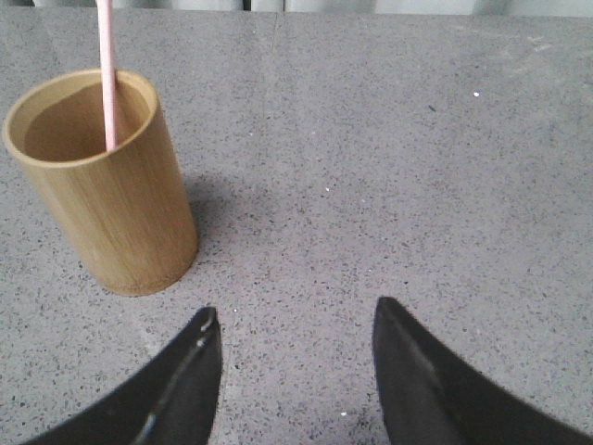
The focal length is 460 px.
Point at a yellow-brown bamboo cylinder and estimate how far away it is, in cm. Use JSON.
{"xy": [109, 184], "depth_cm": 23.6}
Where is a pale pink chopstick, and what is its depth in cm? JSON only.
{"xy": [107, 75], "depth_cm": 26.7}
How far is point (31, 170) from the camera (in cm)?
22.5
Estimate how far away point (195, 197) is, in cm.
38.1
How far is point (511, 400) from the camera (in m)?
0.070
